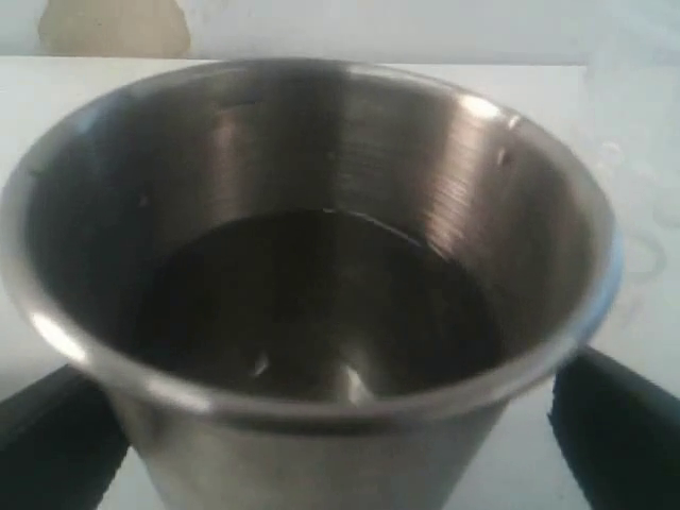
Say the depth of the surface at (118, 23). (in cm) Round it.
roughly 41 cm

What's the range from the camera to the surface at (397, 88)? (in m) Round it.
roughly 0.11 m

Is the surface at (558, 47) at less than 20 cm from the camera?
no

